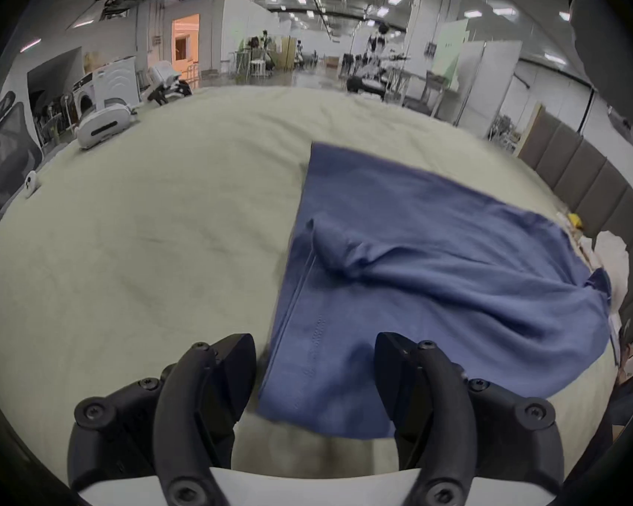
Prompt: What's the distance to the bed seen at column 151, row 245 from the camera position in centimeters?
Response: 14.1

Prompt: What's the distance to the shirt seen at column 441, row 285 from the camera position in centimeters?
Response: 15.6

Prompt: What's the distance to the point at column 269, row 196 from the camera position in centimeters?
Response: 19.7

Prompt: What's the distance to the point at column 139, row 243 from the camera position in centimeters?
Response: 14.1

